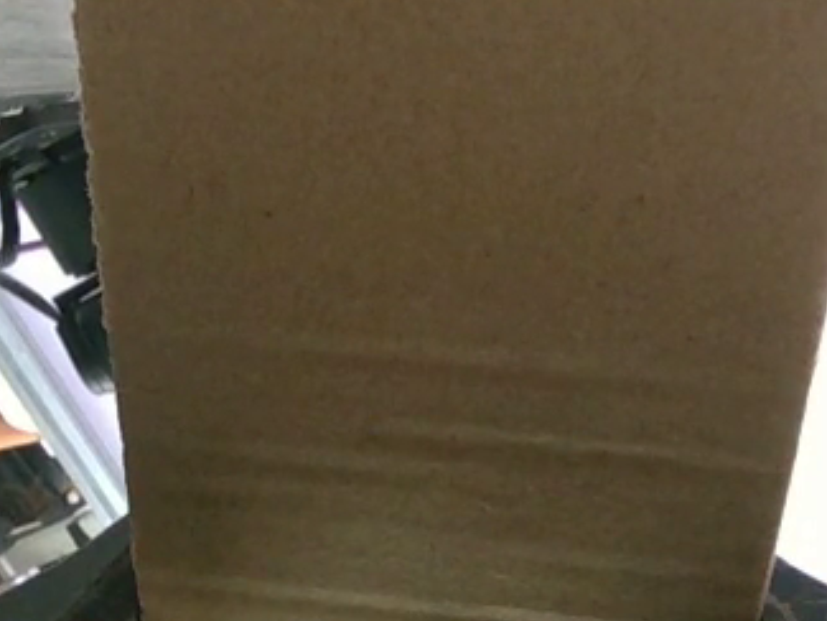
Guess how far the box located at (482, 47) is from the lens. Report lengths in centimetres.

7 cm

